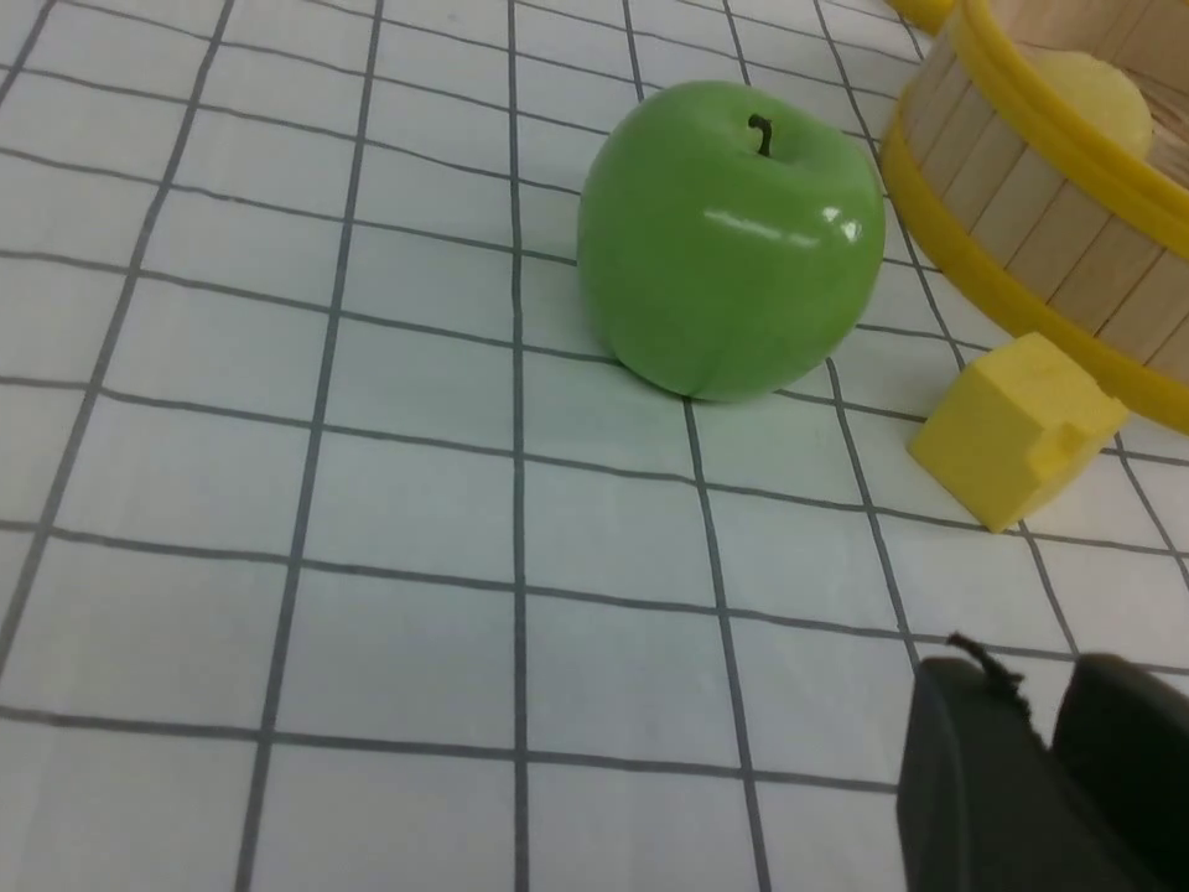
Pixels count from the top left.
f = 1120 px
> Reading the picture as a north-up map, is the green apple further north than the yellow cube at (1023, 423)?
yes
> With y measured downward from the top of the image, whose center has the higher y number, the green apple or the yellow cube at (1023, 423)?
the yellow cube
> If you ran np.fliplr on the photo, which side would the yellow bun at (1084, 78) appear on, left or right?
left
> Which direction, left or right, in the image should the yellow bun be carried to place it onto the green apple?
left
